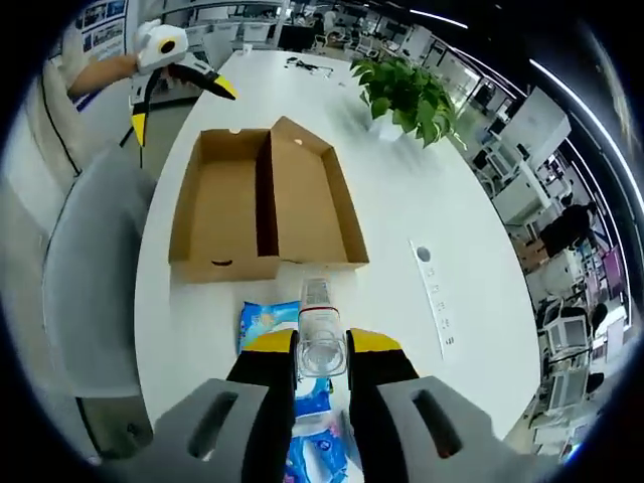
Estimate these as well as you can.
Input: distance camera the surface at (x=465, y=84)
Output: 354.4 cm
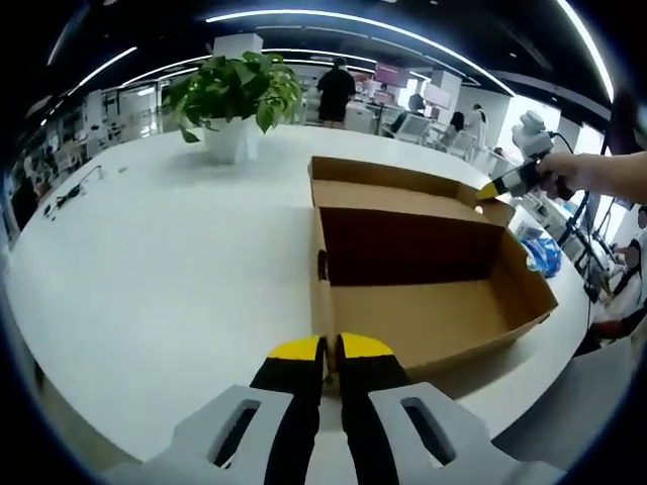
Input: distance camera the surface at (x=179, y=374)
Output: 13.2 cm
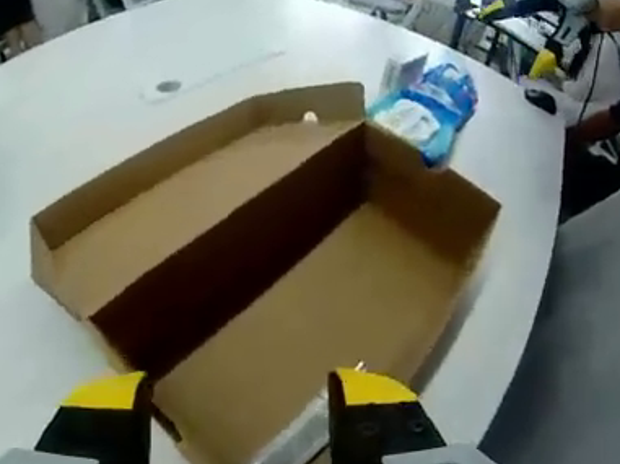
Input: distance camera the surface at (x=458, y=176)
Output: 28.3 cm
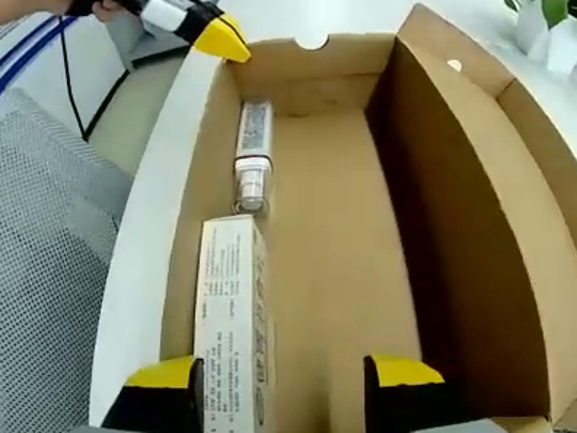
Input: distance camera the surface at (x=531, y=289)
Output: 9.8 cm
